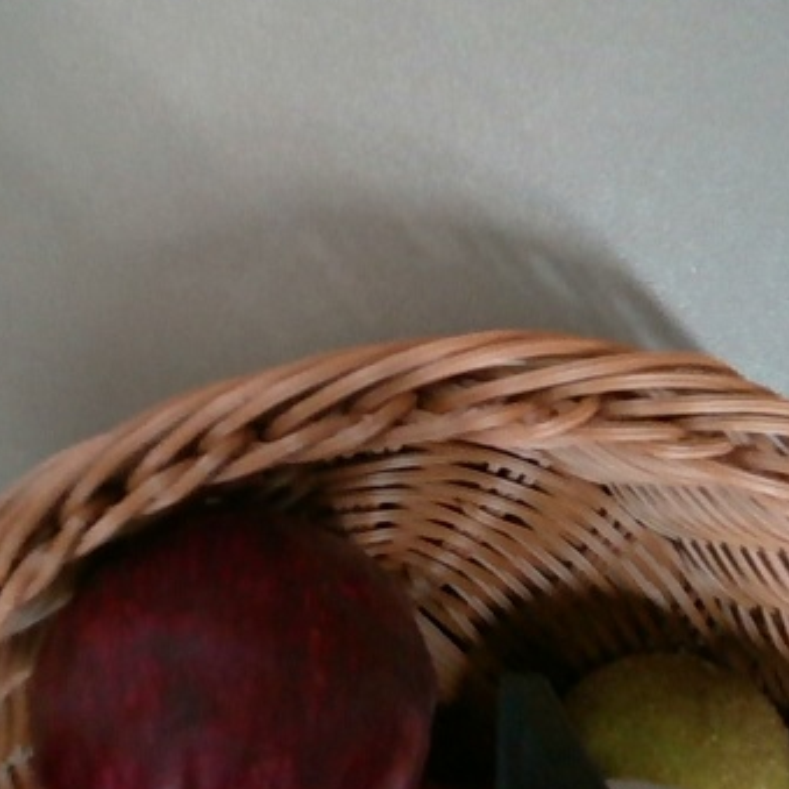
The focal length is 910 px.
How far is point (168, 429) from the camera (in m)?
0.143
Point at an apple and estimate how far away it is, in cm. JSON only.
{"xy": [229, 713], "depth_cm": 13.1}
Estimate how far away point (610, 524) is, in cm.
20.8
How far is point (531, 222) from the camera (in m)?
0.201
